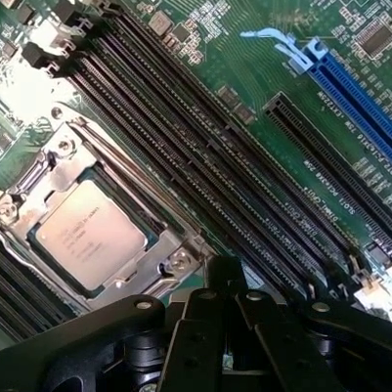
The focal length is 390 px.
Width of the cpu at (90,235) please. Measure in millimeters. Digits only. 40
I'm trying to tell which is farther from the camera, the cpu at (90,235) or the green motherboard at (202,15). cpu
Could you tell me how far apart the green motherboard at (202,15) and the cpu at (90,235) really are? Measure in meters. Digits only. 0.103
